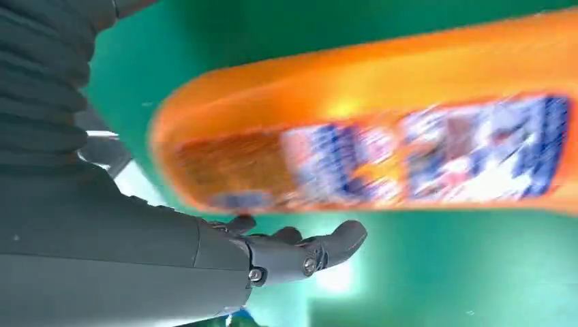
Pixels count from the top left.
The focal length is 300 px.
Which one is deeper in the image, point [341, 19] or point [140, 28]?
Point [140, 28].
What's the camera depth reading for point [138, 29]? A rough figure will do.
175 mm.
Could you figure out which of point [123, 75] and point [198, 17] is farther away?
Point [123, 75].
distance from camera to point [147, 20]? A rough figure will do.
168 mm.
